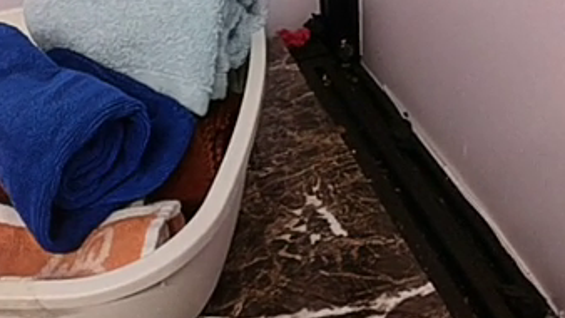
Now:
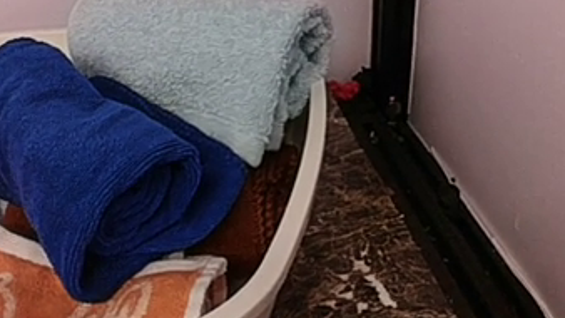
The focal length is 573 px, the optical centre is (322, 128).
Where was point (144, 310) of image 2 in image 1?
[107, 252]
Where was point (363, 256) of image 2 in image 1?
[315, 191]
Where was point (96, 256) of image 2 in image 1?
[62, 211]
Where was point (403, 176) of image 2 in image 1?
[354, 114]
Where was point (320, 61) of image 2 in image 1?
[258, 12]
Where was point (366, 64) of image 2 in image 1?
[316, 11]
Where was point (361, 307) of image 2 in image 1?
[314, 238]
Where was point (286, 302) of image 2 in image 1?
[244, 239]
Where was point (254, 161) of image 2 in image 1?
[201, 110]
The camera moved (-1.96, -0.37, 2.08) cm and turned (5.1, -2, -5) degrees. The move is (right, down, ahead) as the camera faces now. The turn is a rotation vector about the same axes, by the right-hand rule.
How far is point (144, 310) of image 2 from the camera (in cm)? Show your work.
Match in image 1: (107, 252)
Lens distortion: too large to triangulate
Estimated depth ≈ 19.2 cm
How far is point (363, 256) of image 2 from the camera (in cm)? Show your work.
Match in image 1: (315, 191)
Lens distortion: small
Corrected for the turn = (315, 191) rotated by (-5.1, 2, 5) degrees = (327, 243)
Parallax in x = 327 - 363 = -36 px
Pixels from centre = 327 - 322 = 5 px
Depth = (focal length * move right - pixels from centre * move ahead) / parallax = (573 * (-1.96) - 5 * 2.08) / (-36) = (-1123.08 - 10.4) / (-36) = -1133.48 / (-36) = 31.5 cm
